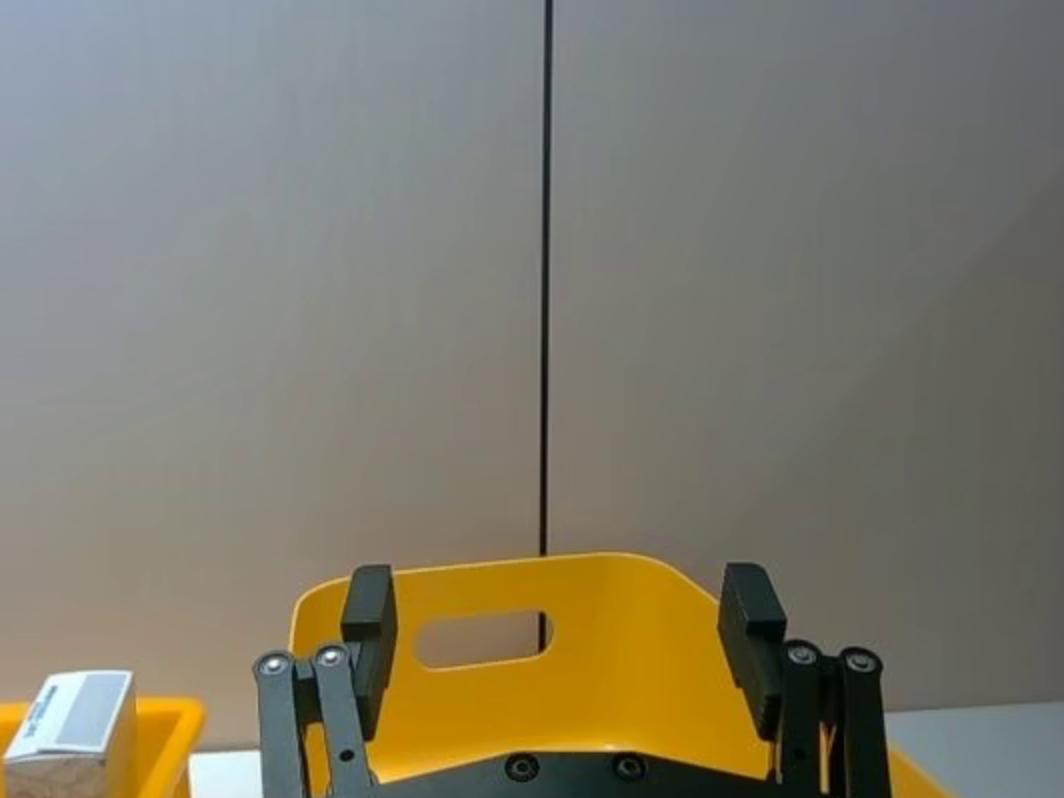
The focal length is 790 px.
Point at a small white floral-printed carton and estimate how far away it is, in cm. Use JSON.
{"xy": [71, 757], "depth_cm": 28.8}
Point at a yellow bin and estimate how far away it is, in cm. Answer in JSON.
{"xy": [625, 613], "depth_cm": 44.6}
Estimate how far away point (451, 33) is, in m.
0.39
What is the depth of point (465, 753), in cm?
44.5
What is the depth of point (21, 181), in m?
0.38
